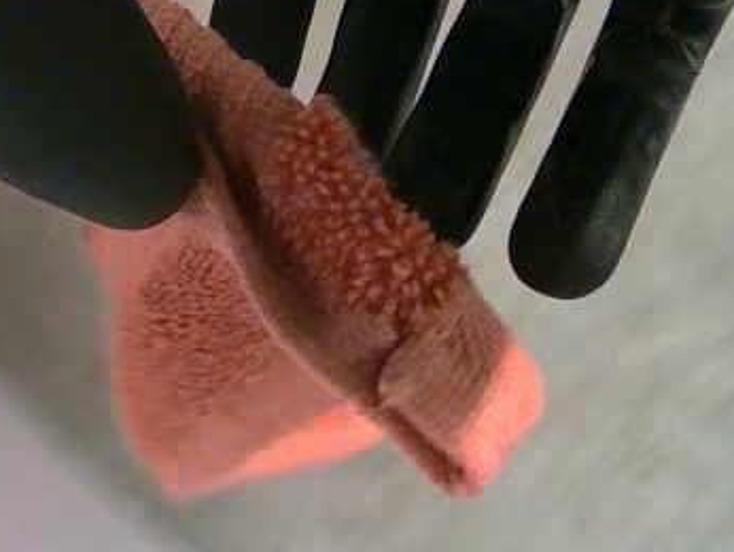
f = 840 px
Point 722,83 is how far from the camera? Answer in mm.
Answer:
Looks like 559mm.
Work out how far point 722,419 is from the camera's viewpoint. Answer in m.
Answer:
About 0.566m from the camera.
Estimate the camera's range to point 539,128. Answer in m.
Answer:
Depth: 0.570m.
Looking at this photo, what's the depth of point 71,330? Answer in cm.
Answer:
Looks like 60.6cm.
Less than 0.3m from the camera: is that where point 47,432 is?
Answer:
no
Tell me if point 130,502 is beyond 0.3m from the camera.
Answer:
yes
